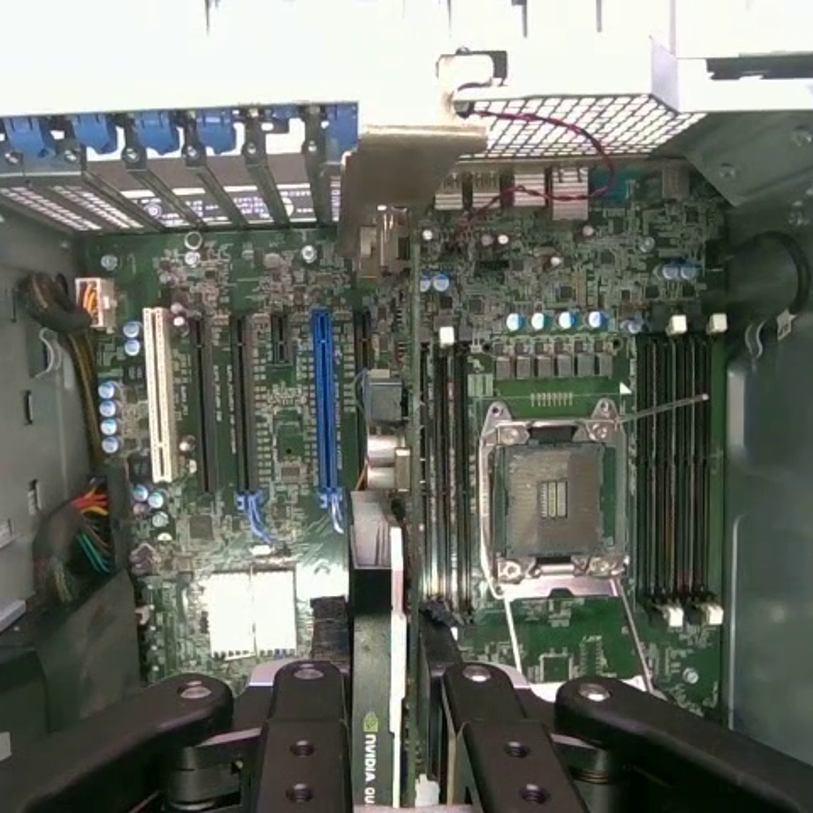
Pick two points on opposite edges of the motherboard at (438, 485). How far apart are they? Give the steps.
True span ≈ 31.1 cm
Edges: (117, 527), (721, 449)
Span in the image = √((721 - 117)² + (527 - 449)²) = 609 px
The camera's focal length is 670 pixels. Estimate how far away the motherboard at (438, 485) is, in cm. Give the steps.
Depth = focal length × true span / span in the image = 670 × 31.1 / 609 = 34.2 cm
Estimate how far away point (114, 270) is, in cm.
33.3
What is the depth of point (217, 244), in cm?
33.4
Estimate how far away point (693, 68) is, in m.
0.198
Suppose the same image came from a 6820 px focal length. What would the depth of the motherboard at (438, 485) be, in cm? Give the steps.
Depth = focal length × true span / span in the image = 6820 × 31.1 / 609 = 348.3 cm
